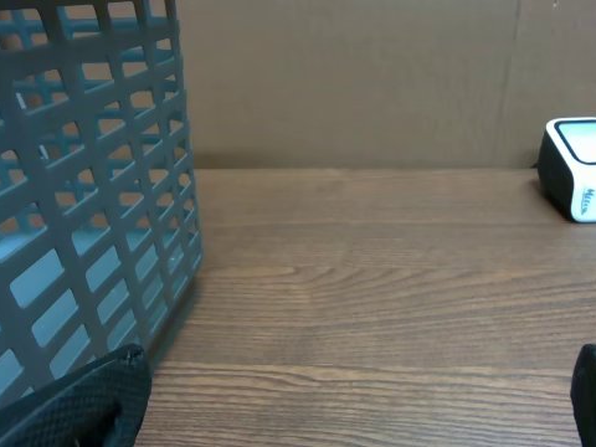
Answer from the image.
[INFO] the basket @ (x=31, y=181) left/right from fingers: 0.128 meters to the left.
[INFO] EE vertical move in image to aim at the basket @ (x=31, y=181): Up.
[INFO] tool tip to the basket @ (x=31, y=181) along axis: 0.079 meters.
